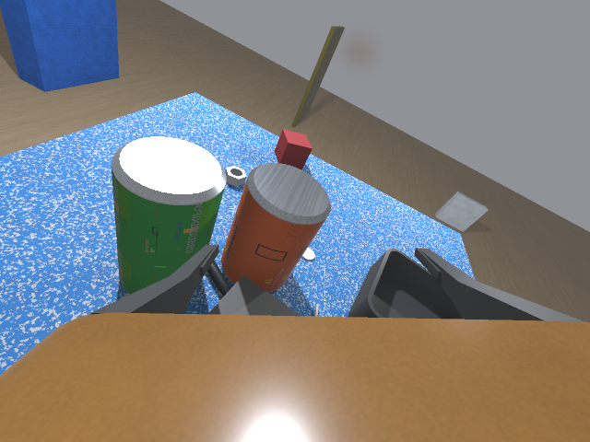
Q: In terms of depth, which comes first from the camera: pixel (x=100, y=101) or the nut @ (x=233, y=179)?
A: nut @ (x=233, y=179)
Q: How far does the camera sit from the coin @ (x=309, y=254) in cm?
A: 33.0
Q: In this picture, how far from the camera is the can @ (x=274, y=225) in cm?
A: 20.1
